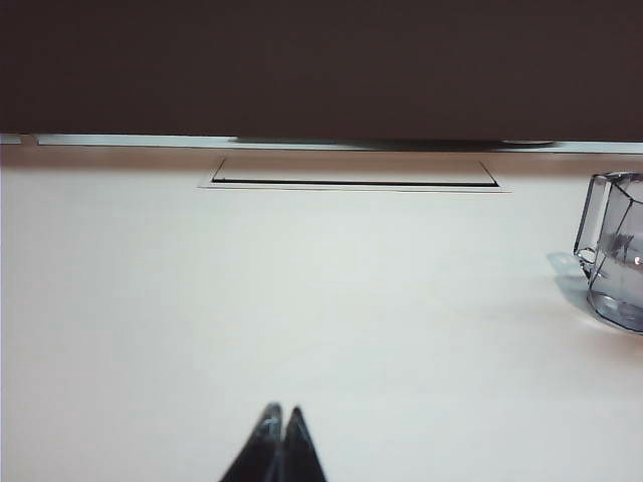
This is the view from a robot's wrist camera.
the mug left-right relation to gripper ... Right
the mug forward distance from tips along the gripper's axis ... 23.1 centimetres
